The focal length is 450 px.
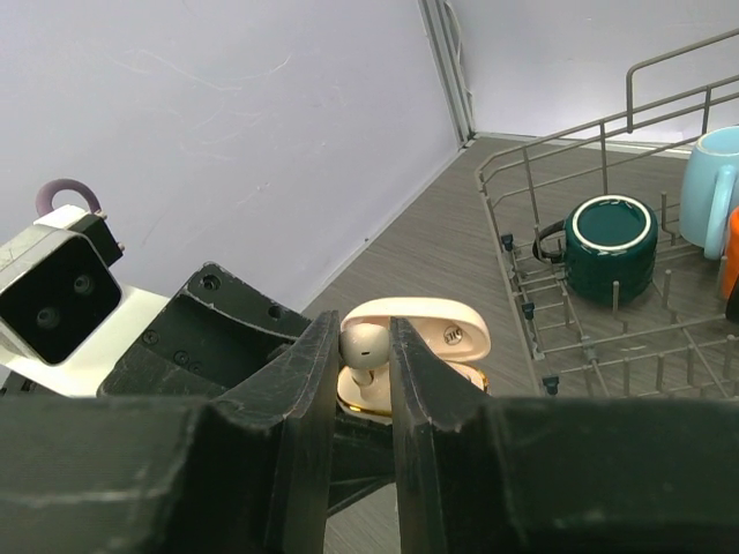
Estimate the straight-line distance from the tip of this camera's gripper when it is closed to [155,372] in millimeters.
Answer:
82

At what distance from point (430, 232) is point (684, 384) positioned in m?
0.402

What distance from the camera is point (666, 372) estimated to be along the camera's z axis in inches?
16.94

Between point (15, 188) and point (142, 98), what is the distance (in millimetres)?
170

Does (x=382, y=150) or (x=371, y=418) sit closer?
(x=371, y=418)

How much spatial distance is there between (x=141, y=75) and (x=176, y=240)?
0.208 meters

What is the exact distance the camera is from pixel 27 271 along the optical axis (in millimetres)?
158

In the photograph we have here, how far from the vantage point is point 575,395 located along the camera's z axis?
17.79 inches

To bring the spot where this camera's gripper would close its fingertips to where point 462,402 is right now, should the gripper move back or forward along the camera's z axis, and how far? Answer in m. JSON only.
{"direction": "back", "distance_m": 0.071}

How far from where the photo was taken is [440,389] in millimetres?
86

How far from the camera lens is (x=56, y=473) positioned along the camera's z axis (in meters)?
0.030

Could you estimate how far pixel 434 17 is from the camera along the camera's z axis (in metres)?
0.774

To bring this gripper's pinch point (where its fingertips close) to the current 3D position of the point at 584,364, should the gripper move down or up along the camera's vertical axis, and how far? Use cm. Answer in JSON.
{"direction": "down", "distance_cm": 7.2}

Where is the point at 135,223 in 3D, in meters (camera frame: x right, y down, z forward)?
(-0.302, -0.068, 0.576)

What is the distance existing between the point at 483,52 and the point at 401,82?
15.8 cm

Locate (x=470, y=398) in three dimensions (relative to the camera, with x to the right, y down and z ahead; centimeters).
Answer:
(1.8, 2.2, 8.1)

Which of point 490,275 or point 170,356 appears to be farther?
point 490,275

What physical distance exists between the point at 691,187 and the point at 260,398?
1.710 ft

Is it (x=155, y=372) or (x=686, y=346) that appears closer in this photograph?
(x=155, y=372)

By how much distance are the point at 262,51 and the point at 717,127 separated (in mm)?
627

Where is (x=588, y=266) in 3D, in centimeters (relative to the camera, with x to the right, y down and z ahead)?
(21.6, -1.0, 44.8)

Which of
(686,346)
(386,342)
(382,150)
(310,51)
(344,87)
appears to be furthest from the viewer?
(382,150)

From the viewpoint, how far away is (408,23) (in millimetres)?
758

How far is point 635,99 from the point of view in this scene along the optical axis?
2.192 ft

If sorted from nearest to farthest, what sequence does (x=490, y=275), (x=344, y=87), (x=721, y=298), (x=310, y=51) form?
(x=721, y=298)
(x=490, y=275)
(x=310, y=51)
(x=344, y=87)

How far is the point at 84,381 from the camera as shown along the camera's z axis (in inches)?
6.94

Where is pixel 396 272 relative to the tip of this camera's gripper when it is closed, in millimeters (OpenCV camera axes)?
(41, -23, 539)
